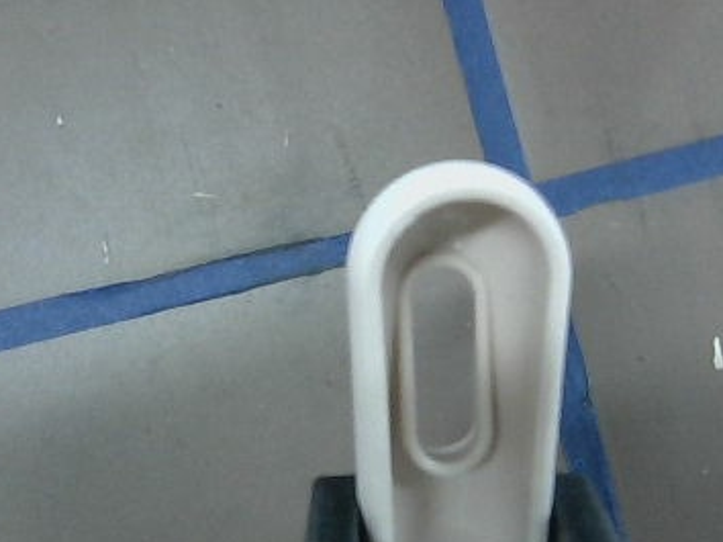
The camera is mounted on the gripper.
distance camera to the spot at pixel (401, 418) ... 16 cm
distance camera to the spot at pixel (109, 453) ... 24 cm
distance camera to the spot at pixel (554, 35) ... 24 cm
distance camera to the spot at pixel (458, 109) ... 24 cm
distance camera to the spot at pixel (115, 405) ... 24 cm
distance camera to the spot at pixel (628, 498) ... 24 cm
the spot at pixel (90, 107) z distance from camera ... 24 cm
